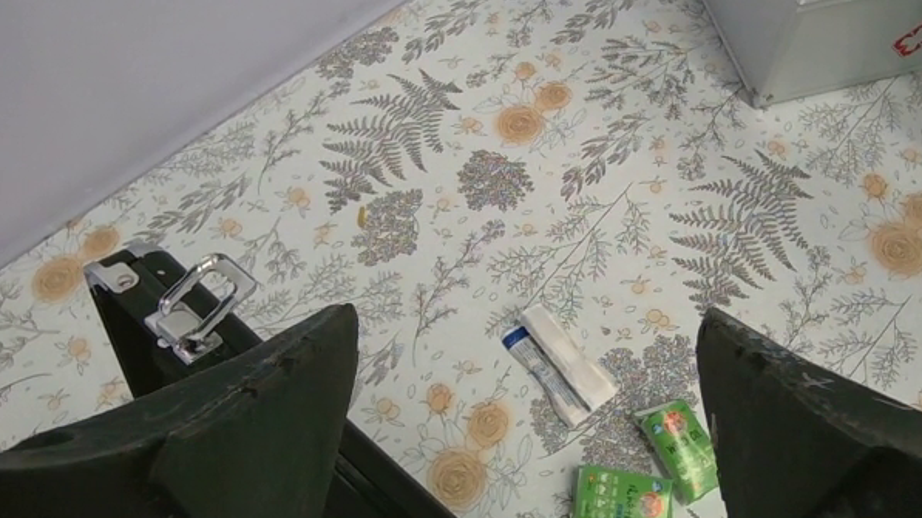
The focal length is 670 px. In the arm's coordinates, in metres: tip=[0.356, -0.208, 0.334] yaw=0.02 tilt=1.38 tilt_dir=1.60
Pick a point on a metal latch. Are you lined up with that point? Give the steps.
Metal latch: pixel (184, 333)
Where the gripper would land, going straight down: (549, 509)
Offset right in the image ≈ -0.130 m
Offset up in the image ≈ 0.033 m
Image right, in the arm's axes = (cos(yaw), sin(yaw)) = (cos(0.02), sin(0.02)) = (1.000, 0.020)
Image up, in the arm's axes = (-sin(yaw), cos(yaw)) = (-0.020, 1.000)
Move = offset right × image right + offset up × image up = -0.130 × (1.000, 0.020) + 0.033 × (-0.020, 1.000) = (-0.131, 0.030) m
Goal = tip + move = (0.356, -0.208) + (-0.131, 0.030) = (0.225, -0.178) m
Distance to move = √((-0.131)² + 0.030²) = 0.134 m
Lined up (within 0.02 m)? 0.134 ≥ 0.02, so no
